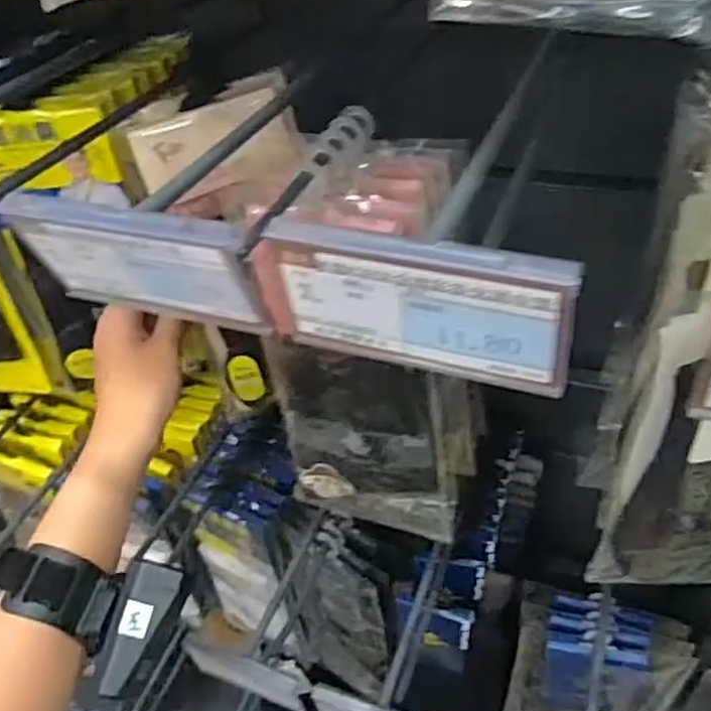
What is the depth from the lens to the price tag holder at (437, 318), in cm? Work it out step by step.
Opposite edges: (256, 277), (573, 329)
Actual size across the view ≈ 8.5 cm
Apparent size = √((573 - 256)² + (329 - 277)²) = 321 px
Focal length ≈ 710 px
Depth = focal length · actual size / apparent size = 710 · 8.5 / 321 = 18.8 cm
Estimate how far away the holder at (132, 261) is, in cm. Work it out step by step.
Opposite edges: (2, 221), (247, 269)
Actual size across the view ≈ 7.6 cm
Apparent size = √((247 - 2)² + (269 - 221)²) = 250 px
Depth = focal length · actual size / apparent size = 710 · 7.6 / 250 = 21.6 cm
